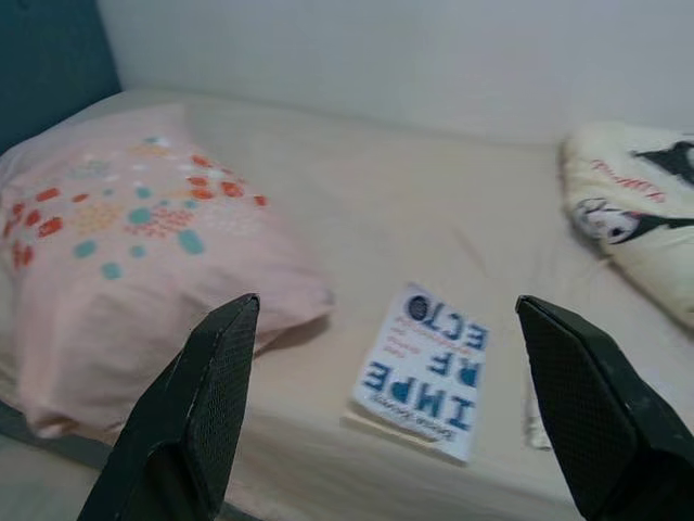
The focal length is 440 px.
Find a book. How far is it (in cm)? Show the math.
Position in the image: (424, 372)
Opposite edges: (372, 348), (479, 391)
Size in the image = sqrt((479 - 372)^2 + (391 - 348)^2) = 115 px
True size: about 14.2 cm
Distance = focal length * true size / size in the image = 440 * 14.2 / 115 = 54.3 cm
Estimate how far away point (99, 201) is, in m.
0.558
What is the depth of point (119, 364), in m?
0.481
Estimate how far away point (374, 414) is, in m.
0.500
